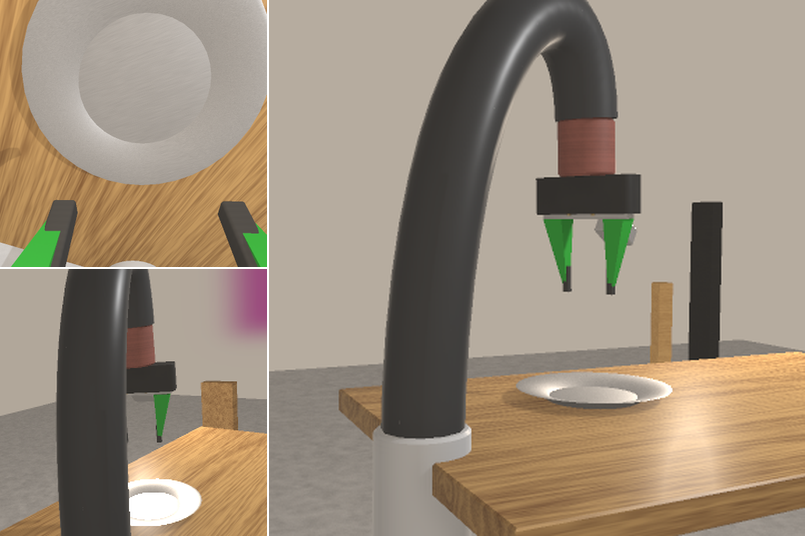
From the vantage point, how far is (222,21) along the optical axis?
0.556 feet

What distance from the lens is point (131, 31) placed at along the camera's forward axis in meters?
0.177

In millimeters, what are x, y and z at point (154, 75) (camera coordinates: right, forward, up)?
(16, 193, 47)

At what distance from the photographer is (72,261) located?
0.318 metres

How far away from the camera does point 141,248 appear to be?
0.304m

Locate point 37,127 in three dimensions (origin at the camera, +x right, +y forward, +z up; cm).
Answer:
(-9.1, 21.8, 0.5)

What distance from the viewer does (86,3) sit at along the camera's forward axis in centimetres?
16.2

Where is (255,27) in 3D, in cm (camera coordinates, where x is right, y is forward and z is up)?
(8.3, 16.9, 7.3)

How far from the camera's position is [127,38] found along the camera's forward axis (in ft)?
0.589

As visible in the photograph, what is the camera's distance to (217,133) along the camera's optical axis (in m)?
0.211

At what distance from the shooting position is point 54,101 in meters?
0.194

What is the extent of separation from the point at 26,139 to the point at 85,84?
0.084 m

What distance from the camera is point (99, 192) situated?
0.258 metres
